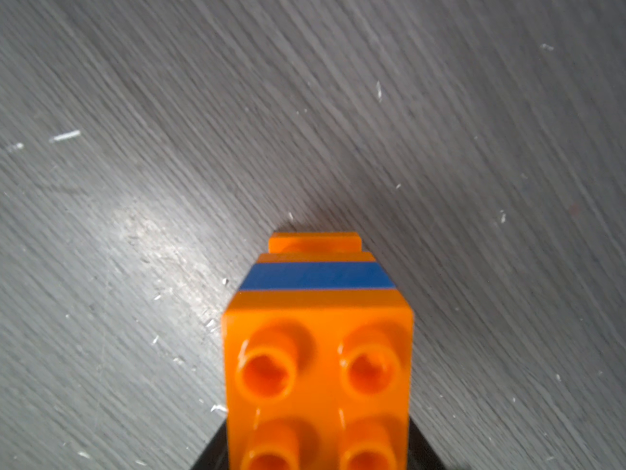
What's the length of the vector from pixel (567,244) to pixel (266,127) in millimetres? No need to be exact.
113 millimeters.

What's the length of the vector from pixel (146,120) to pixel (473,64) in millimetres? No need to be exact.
107 millimeters.

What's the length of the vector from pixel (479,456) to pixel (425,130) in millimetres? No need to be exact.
125 millimeters.

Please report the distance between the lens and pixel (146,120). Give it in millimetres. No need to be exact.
109 millimeters.

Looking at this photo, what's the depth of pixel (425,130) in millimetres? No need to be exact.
106 millimeters.

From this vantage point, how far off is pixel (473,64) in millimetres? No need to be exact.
102 millimeters.

